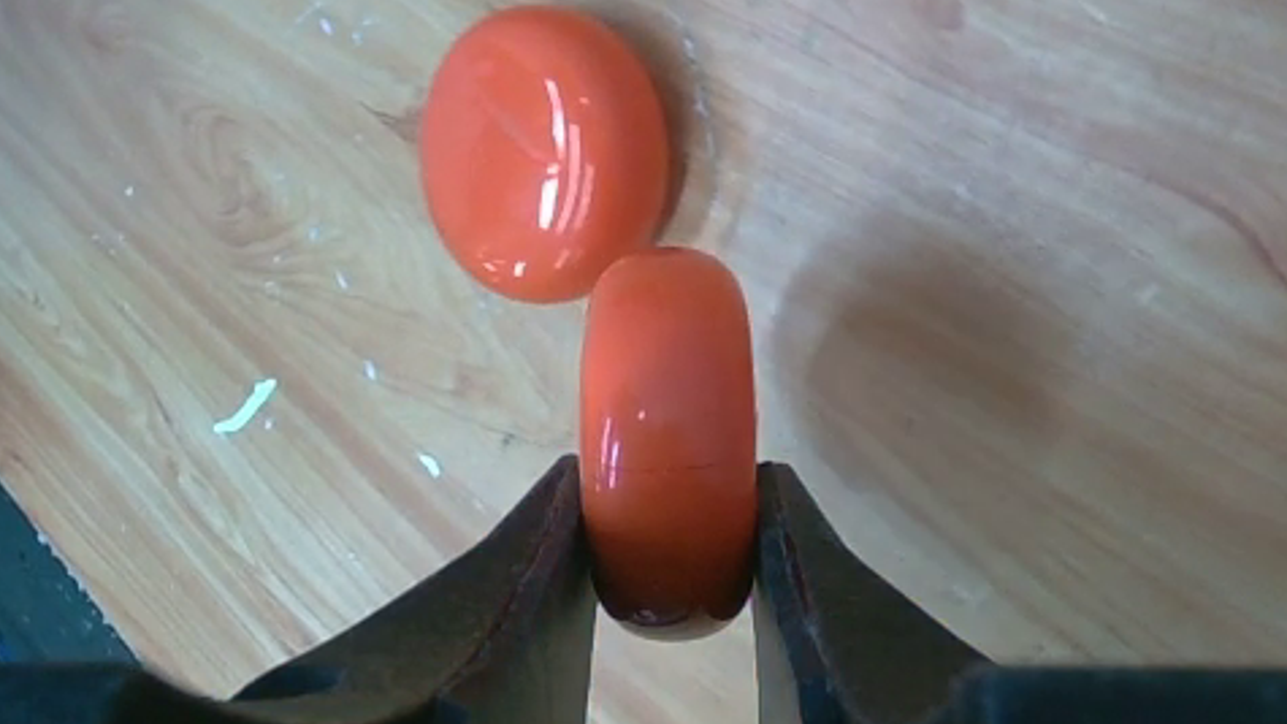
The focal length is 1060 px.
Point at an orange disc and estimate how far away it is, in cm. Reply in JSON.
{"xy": [670, 399], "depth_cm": 11.7}
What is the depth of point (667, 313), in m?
0.12
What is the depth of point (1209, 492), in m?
0.13
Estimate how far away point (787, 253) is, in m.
0.17
